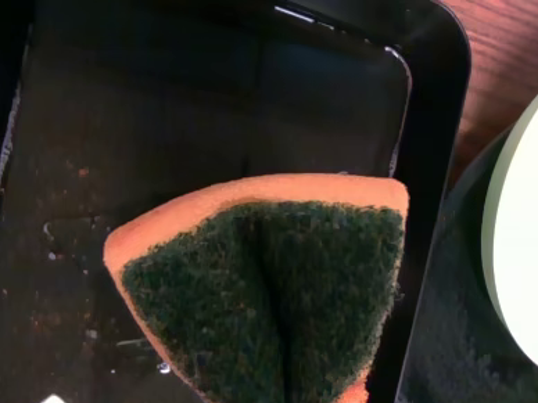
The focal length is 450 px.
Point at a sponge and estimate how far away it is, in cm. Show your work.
Pixel: (254, 267)
Endpoints: (139, 323), (379, 332)
Apparent size = √((379 - 139)² + (332 - 323)²) = 240 px
Actual size ≈ 4.2 cm
Distance = focal length · actual size / apparent size = 450 · 4.2 / 240 = 7.9 cm
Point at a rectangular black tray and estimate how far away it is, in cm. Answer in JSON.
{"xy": [128, 103], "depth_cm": 19.2}
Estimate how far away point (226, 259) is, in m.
0.07
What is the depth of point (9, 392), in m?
0.19
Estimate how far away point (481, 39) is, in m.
0.24
